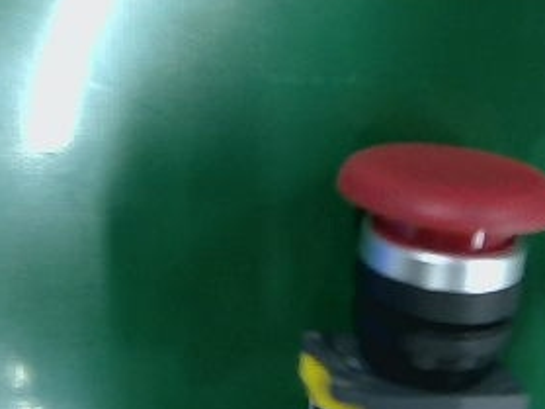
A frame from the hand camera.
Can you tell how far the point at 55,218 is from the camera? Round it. approx. 18 cm
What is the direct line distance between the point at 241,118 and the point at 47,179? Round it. approx. 4 cm
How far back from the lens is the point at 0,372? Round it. approx. 19 cm
